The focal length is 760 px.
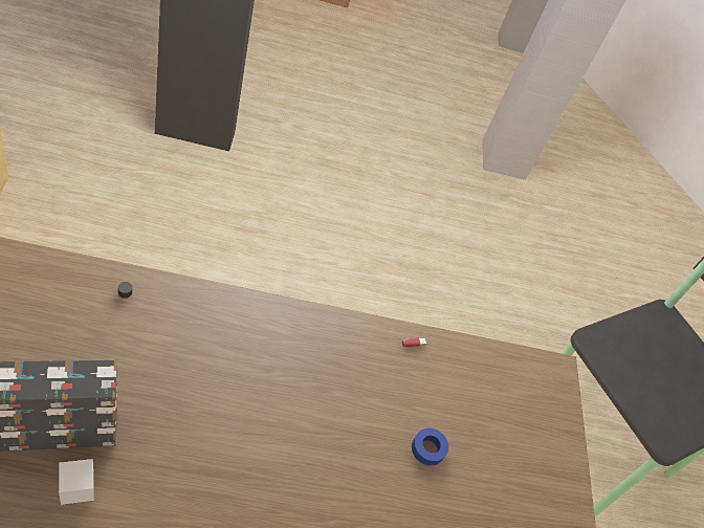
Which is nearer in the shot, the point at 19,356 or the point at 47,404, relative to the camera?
the point at 47,404

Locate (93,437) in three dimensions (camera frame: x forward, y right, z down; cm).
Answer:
(114.4, -37.7, 25.4)

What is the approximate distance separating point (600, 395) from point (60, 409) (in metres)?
2.006

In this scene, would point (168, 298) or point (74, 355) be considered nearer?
point (74, 355)

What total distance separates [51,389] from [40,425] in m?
0.078

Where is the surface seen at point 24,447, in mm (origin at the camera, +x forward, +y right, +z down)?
(1137, -472, 266)

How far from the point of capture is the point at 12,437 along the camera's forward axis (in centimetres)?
110.7

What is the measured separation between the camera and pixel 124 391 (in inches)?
48.60

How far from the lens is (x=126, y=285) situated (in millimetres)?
1340

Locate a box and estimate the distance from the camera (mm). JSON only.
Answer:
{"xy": [31, 404], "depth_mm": 1046}

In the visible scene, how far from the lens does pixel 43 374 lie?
1061 millimetres

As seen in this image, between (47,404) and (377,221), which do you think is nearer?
(47,404)

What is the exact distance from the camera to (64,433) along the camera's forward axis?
112.1cm

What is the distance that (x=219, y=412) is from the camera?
1.247 meters

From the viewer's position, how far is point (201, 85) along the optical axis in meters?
2.707

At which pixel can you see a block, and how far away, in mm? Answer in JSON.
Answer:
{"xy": [75, 481], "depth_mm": 1088}

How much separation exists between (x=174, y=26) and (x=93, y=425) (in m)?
1.754

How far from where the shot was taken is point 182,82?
8.876 feet

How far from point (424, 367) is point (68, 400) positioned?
614mm
